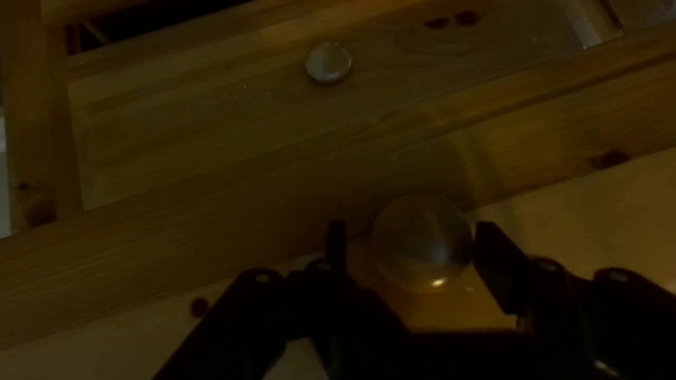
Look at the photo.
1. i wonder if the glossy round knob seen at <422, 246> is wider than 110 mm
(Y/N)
N
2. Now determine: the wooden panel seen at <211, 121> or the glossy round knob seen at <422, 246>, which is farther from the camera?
the wooden panel
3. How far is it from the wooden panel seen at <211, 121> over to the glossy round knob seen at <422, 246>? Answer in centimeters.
roughly 27.4 cm
